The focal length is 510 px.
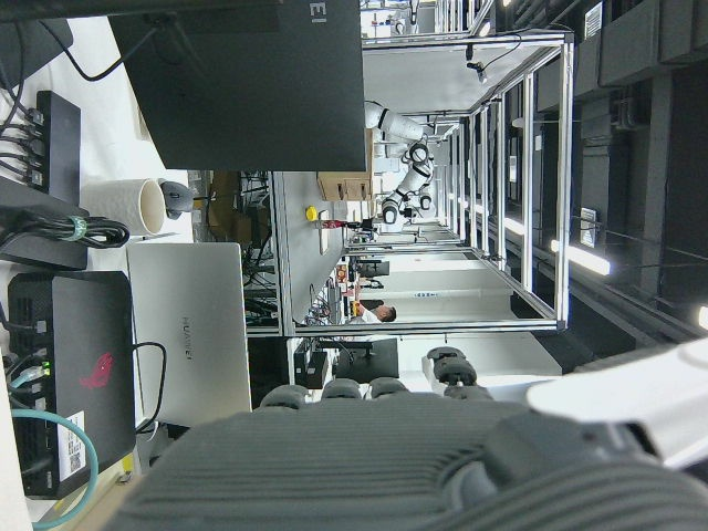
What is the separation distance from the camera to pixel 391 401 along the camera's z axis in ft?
0.338

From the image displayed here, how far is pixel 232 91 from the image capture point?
70.8cm

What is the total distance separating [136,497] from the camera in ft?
0.282

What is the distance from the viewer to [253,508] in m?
0.080

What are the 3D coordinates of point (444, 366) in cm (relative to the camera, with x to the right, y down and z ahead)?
(3.2, 3.5, 18.5)

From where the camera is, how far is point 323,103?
2.343 feet

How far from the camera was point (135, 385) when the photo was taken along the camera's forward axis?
32.45 inches

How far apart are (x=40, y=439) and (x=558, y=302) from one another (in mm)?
1622

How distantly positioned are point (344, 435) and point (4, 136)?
670 mm

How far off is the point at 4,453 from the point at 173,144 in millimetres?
502

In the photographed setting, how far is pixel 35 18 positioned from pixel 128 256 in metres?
0.378

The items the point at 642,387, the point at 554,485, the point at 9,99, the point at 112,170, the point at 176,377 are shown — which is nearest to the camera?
the point at 554,485

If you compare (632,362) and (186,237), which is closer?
(632,362)

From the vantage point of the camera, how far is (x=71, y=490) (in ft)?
2.007

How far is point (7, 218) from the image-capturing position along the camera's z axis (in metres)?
0.538

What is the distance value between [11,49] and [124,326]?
0.378m

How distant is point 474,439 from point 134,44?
28.46 inches

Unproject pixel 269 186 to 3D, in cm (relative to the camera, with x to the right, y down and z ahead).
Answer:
(-31.1, -30.0, 185.5)

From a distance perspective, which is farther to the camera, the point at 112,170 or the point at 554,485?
the point at 112,170

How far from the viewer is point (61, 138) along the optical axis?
65.7cm

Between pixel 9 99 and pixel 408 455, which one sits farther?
pixel 9 99

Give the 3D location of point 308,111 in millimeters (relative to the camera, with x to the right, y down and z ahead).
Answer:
(-67, -224, 726)

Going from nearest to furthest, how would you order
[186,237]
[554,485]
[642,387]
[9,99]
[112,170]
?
1. [554,485]
2. [642,387]
3. [9,99]
4. [112,170]
5. [186,237]
